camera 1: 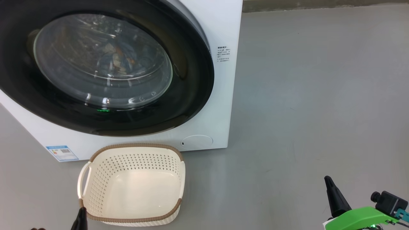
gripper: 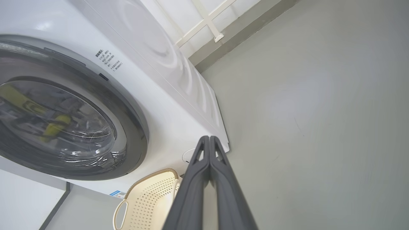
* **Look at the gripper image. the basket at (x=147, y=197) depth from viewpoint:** 63 cm
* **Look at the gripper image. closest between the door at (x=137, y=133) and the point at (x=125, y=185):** The door at (x=137, y=133)
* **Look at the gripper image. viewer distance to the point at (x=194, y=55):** 119 cm
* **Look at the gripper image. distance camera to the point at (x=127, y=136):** 40 cm
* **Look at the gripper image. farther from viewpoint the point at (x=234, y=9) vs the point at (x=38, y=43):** The point at (x=234, y=9)
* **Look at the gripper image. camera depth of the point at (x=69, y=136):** 46 cm
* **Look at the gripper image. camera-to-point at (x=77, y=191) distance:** 131 cm
